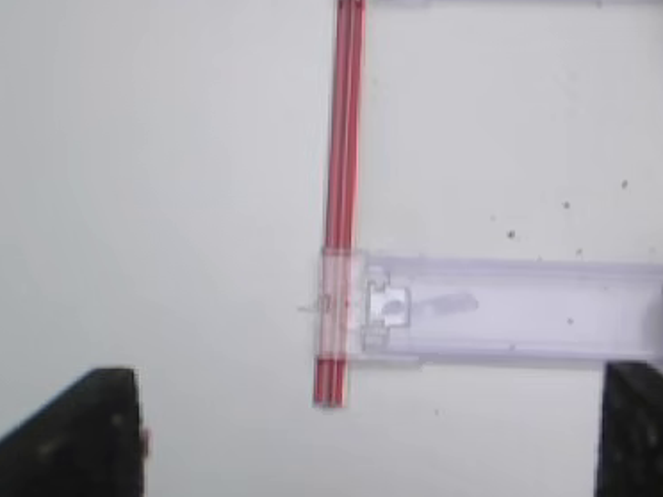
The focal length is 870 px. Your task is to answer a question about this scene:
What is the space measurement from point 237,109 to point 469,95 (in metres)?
0.09

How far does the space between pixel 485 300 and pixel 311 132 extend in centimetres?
9.0

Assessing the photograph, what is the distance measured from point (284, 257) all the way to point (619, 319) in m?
0.12

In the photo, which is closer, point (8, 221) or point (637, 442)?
point (637, 442)

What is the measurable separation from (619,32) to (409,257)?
11.9 cm

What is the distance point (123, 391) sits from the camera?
0.373ft

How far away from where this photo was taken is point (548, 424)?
0.966 feet

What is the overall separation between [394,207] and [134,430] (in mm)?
207

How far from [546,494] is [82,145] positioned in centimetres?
20.9

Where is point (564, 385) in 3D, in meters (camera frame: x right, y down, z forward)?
(0.079, 0.047, 0.297)

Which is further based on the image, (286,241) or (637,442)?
(286,241)

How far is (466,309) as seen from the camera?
306 millimetres

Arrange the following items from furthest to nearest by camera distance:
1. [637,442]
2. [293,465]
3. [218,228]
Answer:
[218,228] → [293,465] → [637,442]

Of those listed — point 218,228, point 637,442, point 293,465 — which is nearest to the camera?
point 637,442

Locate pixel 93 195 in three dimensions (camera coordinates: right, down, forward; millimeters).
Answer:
(-88, -20, 328)

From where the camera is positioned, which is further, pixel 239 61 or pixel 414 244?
pixel 239 61

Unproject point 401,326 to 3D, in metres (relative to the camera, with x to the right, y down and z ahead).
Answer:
(0.025, 0.028, 0.306)

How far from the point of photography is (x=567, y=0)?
1.091 feet

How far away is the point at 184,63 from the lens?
338 mm

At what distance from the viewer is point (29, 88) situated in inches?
13.42

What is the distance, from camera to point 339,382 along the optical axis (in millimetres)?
303

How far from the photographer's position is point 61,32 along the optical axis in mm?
346

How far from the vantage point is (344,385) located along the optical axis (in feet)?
0.99
